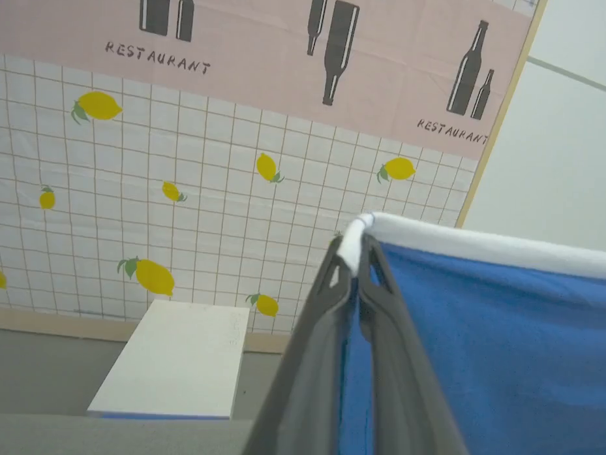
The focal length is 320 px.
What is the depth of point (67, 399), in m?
0.610
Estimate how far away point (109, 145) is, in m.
0.586
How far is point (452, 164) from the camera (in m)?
0.719
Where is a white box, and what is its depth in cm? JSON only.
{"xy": [178, 358], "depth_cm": 60.2}
